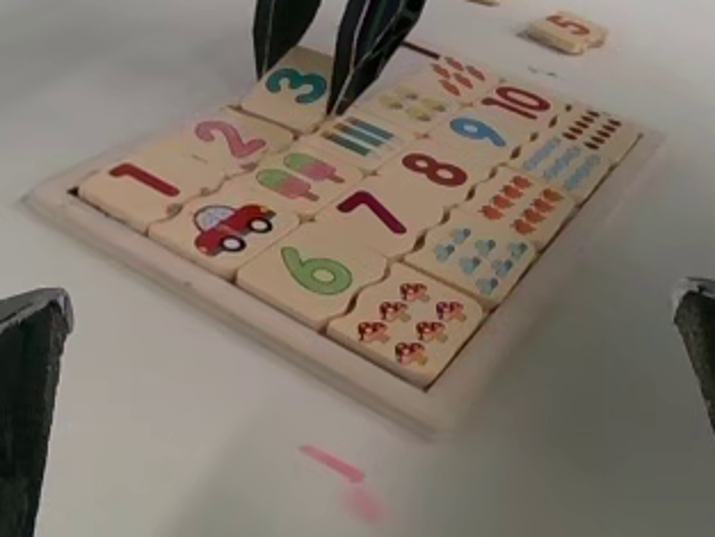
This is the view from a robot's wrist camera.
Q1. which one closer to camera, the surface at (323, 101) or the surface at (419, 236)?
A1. The surface at (419, 236)

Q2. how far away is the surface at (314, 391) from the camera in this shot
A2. Approx. 20.0 centimeters

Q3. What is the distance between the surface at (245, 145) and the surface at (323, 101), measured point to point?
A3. Approx. 4.6 centimeters

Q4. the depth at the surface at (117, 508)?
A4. Approx. 16.5 centimeters

